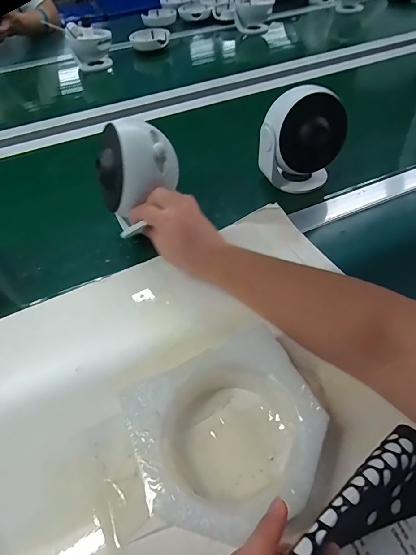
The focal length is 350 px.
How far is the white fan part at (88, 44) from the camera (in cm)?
95.2
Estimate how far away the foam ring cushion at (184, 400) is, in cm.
28.6
